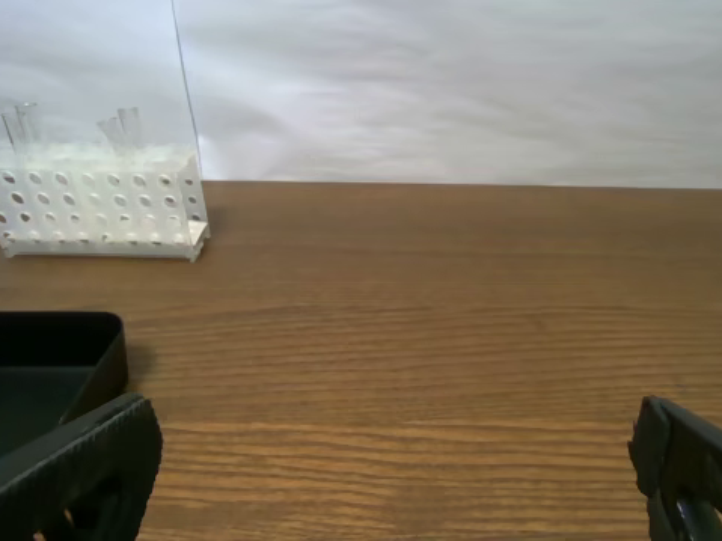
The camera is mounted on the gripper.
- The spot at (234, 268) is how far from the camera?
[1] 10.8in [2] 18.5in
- 2
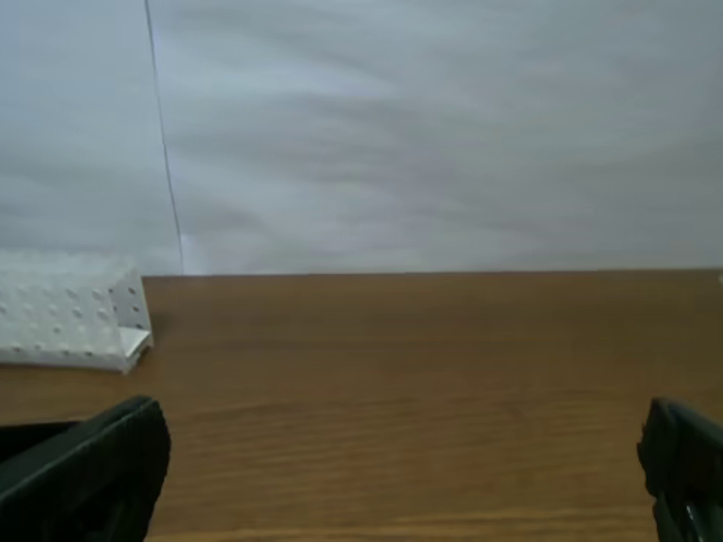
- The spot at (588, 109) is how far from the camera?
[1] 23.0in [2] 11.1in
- 1
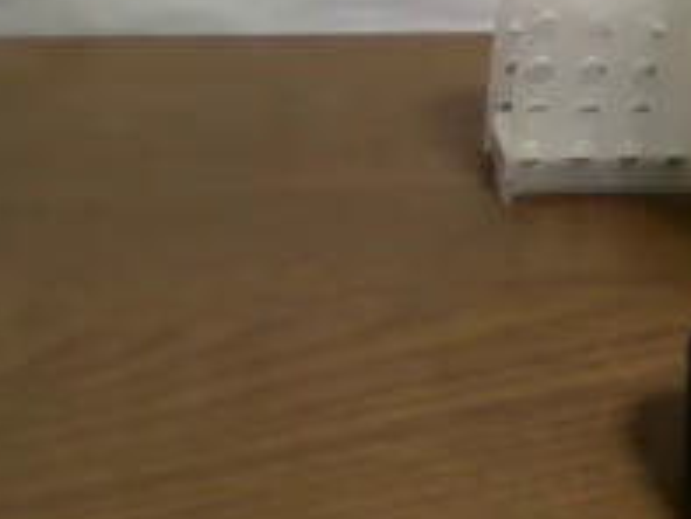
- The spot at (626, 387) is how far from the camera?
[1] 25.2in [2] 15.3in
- 2
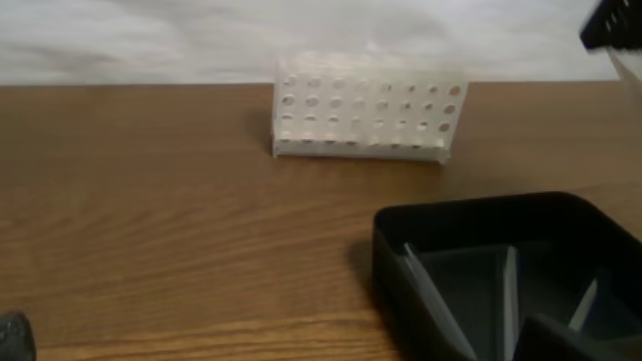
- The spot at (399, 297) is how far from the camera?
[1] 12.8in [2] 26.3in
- 1
